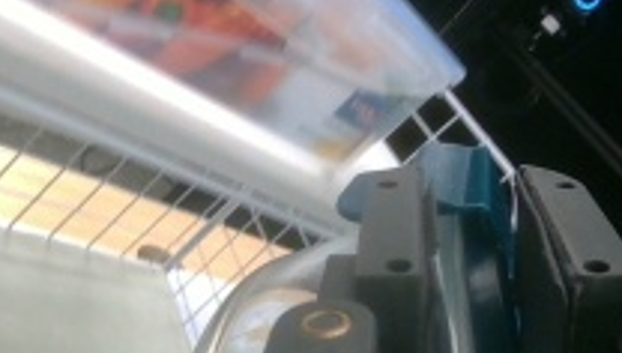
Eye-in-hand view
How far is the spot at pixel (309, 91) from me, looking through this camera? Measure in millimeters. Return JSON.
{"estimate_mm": 220}

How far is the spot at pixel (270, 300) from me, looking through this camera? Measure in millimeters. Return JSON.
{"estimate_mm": 156}

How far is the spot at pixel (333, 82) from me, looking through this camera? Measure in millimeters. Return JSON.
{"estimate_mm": 221}

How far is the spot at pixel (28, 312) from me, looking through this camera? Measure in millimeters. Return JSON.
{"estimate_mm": 363}

